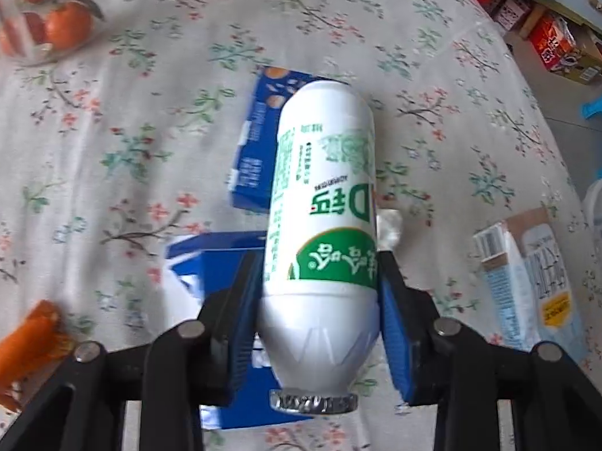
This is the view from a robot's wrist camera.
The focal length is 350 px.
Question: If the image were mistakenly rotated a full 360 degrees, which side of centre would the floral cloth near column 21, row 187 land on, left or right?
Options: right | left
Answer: left

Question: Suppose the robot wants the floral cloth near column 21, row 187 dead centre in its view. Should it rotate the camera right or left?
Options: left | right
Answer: left

